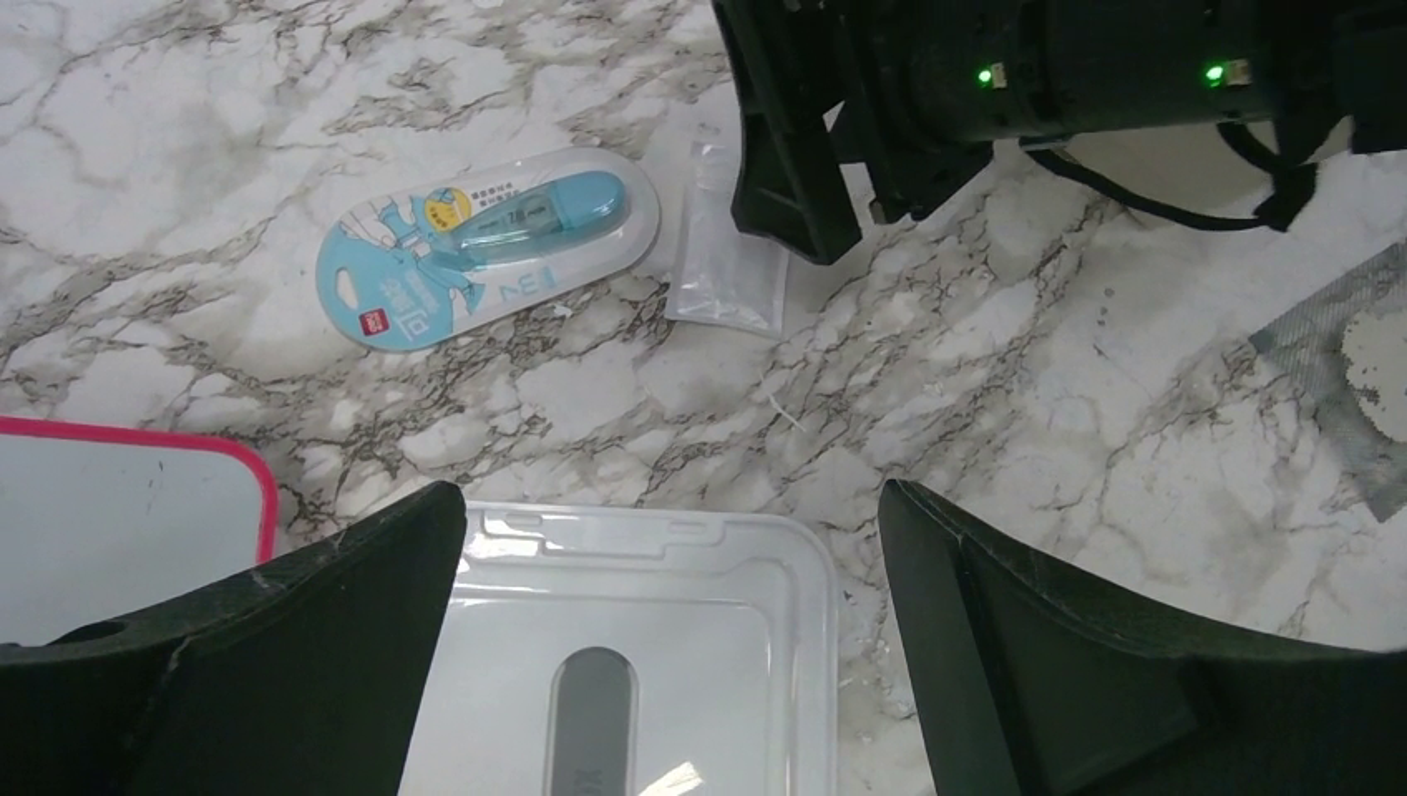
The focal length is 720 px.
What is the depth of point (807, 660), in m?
0.32
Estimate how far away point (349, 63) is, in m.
0.37
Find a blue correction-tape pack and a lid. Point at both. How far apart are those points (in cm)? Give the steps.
Blue correction-tape pack: pixel (452, 252), depth ≈ 33.9 cm
Lid: pixel (632, 670), depth ≈ 31.2 cm
Difference across the image ≈ 20.8 cm
Depth difference = 33.9 - 31.2 = 2.7 cm
Straight-line distance = sqrt(difference across the image^2 + depth difference^2) = sqrt(20.8^2 + 2.7^2) = 21.0 cm
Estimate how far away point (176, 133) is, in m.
0.35
